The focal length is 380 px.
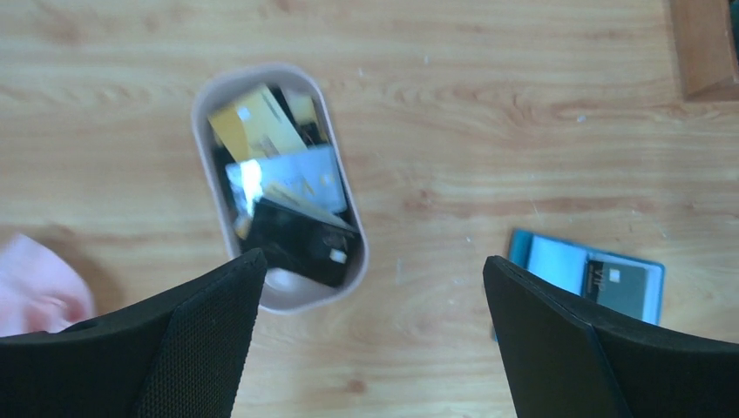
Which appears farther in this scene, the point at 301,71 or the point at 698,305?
the point at 698,305

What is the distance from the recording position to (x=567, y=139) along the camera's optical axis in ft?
1.208

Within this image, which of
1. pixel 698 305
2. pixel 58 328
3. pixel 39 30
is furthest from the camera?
pixel 698 305

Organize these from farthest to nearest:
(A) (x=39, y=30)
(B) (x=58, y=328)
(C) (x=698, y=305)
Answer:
(C) (x=698, y=305), (A) (x=39, y=30), (B) (x=58, y=328)

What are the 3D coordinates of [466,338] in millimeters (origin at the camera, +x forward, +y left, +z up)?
(337, -81, -113)

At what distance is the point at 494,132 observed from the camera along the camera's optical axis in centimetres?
35.9

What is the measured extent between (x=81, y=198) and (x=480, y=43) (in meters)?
0.383

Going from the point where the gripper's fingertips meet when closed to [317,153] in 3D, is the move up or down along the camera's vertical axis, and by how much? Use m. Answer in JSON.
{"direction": "up", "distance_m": 0.067}

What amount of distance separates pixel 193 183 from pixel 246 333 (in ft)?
0.767

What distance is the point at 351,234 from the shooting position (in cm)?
29.9

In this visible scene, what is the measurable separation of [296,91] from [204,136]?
3.32 inches

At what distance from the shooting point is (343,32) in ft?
1.149

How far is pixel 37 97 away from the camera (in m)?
0.312

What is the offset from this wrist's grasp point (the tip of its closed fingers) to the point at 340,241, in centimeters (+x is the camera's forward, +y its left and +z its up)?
(15.1, 2.8, -0.4)

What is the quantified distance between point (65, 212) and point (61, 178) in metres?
0.029

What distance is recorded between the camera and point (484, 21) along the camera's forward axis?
1.211 ft

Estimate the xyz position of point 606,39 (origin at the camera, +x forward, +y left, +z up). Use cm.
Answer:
(38.4, -23.7, 17.9)

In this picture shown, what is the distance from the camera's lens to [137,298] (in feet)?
1.006

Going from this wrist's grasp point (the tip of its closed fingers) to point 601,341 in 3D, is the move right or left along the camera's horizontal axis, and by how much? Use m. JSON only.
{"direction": "right", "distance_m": 0.045}

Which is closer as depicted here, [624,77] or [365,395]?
[365,395]

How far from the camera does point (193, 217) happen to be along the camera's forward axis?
0.318 meters

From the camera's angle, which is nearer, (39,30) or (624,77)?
(39,30)

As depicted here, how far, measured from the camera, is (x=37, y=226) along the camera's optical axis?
0.992 ft

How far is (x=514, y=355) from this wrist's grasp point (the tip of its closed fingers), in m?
0.060

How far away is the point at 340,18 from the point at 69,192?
10.97 inches

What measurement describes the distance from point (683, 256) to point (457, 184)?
0.244 m

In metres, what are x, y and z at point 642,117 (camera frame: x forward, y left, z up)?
(0.381, -0.273, 0.098)
